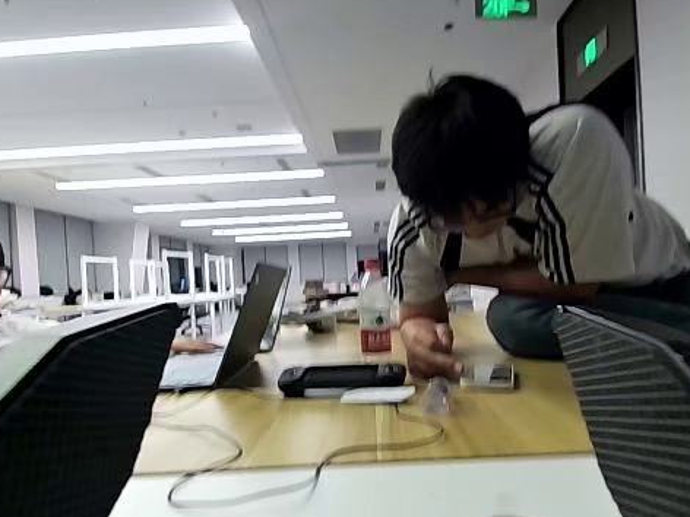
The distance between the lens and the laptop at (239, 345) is 83.7 cm.
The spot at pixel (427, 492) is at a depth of 33.4 cm.
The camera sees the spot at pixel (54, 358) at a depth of 6.2 cm.
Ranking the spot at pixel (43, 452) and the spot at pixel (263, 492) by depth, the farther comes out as the spot at pixel (263, 492).
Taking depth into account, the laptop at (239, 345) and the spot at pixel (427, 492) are 56.8 cm apart.
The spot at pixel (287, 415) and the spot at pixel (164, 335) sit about 52.4 cm from each other.
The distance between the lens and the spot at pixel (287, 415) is 57.4 cm.
